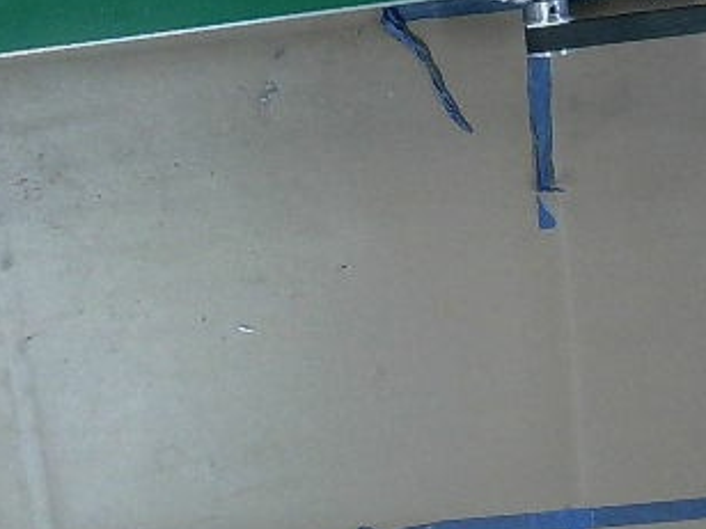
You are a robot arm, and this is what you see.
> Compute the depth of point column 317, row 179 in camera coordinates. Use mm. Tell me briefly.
Somewhere near 472 millimetres.
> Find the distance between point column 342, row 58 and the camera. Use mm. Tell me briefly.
The camera is 458 millimetres from point column 342, row 58.
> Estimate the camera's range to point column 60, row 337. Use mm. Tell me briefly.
The depth is 497 millimetres.
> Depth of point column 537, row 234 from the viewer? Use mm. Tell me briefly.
I'd say 470 millimetres.
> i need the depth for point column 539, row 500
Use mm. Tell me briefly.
I'd say 498 millimetres.
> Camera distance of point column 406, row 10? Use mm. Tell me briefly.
The camera is 452 millimetres from point column 406, row 10.
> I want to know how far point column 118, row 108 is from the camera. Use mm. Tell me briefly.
Roughly 471 millimetres from the viewpoint.
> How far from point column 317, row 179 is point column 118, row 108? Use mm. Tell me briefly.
It comes to 93 millimetres.
